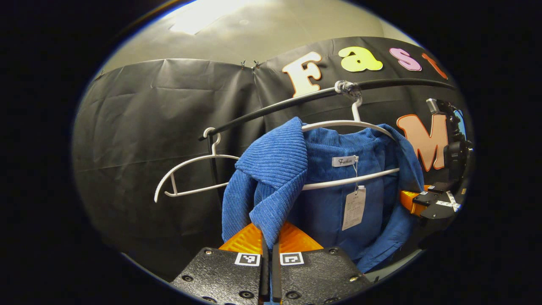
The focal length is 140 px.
Let me know the depth of point <310, 105>. Answer in a sentence. Answer: As far as I can tell, point <310, 105> is 64 centimetres from the camera.
How far is the black rail seen at <275, 107> from where the picture was taken? Answer in a sentence. Answer: The estimated depth of the black rail seen at <275, 107> from the camera is 25 centimetres.
Judging from the image, how far is point <245, 131> from the black rail seen at <275, 107>? Answer in a sentence. Answer: A string stretched from point <245, 131> to the black rail seen at <275, 107> would measure 50 centimetres.
